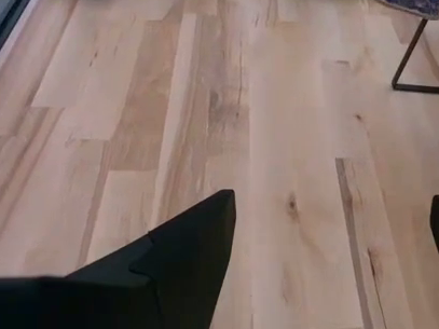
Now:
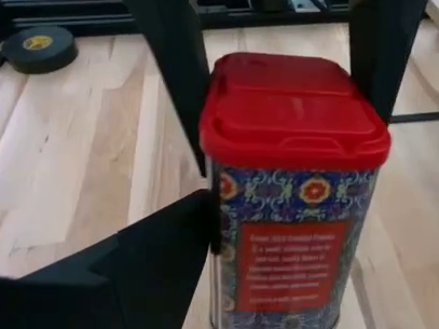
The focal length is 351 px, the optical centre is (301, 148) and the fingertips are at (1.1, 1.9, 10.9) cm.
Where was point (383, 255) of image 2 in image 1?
[371, 193]
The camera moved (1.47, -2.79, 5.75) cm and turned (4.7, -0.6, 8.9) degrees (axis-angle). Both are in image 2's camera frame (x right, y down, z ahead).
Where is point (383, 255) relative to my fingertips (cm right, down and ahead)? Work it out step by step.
In image 1: (371, 193)
Lens distortion: small
With the camera's turn undone = (371, 193) rotated by (-4.7, 0.6, -8.9) degrees = (384, 211)
Parallax in y = 211 - 255 = -44 px
Pixels from centre = 211 - 148 = 63 px
Depth = (focal length · move down - pixels from centre · move ahead) / parallax = (351 · (-2.79) - 63 · 5.75) / (-44) = (-979.29 - 362.25) / (-44) = -1341.54 / (-44) = 30.5 cm
Right of the camera = (x - centre x) · depth / focal length = (383 - 301) · 30.5 / 351 = 7.1 cm
Down from the camera = (y - centre y) · depth / focal length = (255 - 148) · 30.5 / 351 = 9.3 cm
Offset = (right, down, depth) - fingertips = (7.1, 9.3, 30.5) - (1.1, 1.9, 10.9) = (6.0, 7.4, 19.6) cm
Between the fingers? no
